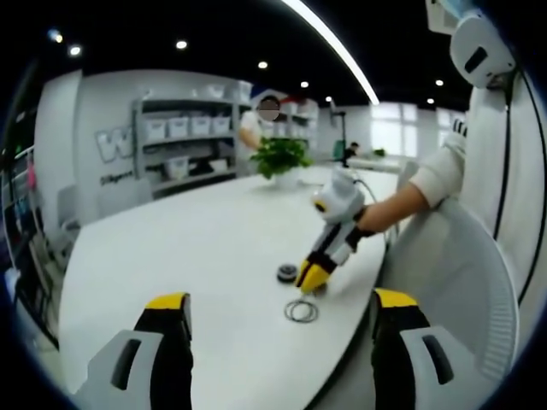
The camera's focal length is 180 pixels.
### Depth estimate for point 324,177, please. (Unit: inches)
54.3 in

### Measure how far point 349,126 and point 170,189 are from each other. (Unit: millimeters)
4781 mm

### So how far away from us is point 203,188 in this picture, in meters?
1.210 m

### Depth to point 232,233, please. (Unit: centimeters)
53.0 cm

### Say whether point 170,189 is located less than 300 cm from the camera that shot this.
yes

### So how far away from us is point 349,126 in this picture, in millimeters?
4568 mm

